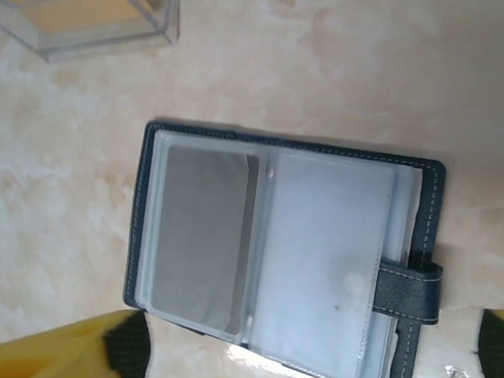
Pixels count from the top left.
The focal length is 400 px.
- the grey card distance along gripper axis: 98 mm.
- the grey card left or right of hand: Left.
